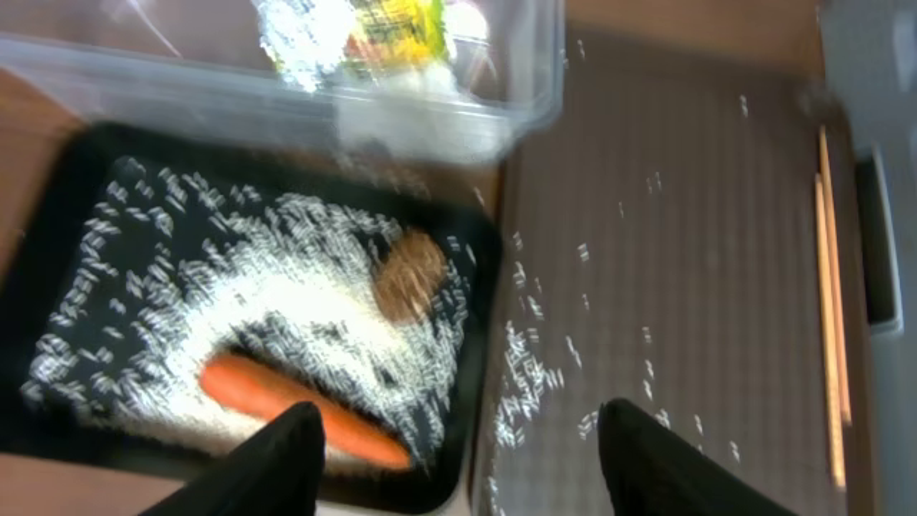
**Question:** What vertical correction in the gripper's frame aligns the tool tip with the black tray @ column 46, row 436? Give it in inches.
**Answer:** down: 5.6 inches

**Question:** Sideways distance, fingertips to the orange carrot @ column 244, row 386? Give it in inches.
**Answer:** left: 5.0 inches

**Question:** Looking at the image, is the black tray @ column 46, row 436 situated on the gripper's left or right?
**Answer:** left

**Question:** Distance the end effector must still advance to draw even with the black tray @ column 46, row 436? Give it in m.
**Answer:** around 0.126 meters

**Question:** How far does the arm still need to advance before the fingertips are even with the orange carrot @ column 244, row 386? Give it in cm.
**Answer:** around 13.8 centimeters

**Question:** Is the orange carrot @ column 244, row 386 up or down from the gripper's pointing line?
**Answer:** down

